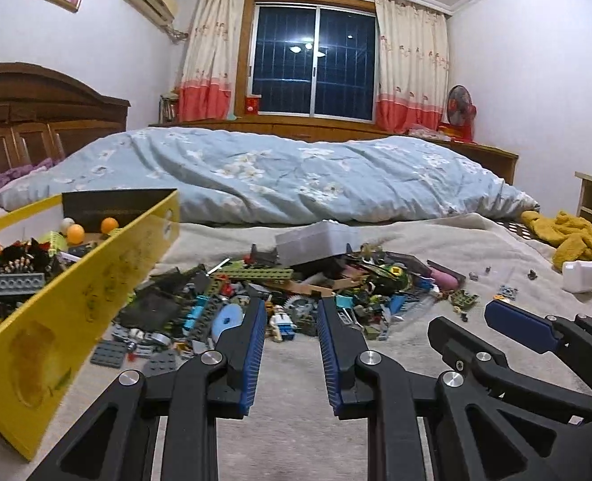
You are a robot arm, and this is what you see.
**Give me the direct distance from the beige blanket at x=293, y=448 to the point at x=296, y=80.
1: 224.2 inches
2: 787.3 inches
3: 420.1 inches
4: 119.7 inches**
4

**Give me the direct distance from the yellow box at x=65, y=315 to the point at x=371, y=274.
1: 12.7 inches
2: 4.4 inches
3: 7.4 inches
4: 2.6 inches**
1

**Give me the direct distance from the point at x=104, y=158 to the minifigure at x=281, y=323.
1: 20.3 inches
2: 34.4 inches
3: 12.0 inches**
2

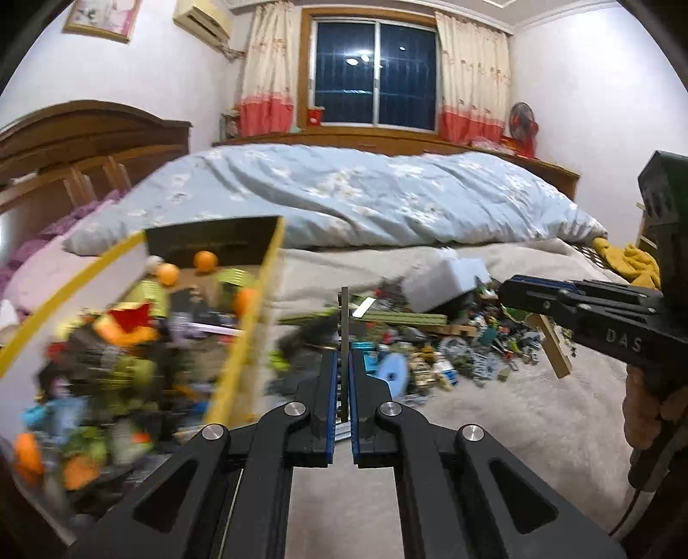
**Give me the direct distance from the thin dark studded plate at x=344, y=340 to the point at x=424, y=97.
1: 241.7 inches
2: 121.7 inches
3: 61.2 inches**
2

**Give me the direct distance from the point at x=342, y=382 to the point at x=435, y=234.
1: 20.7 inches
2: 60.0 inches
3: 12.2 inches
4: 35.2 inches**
1

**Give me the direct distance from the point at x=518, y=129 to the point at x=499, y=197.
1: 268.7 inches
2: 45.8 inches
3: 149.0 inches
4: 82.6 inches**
4

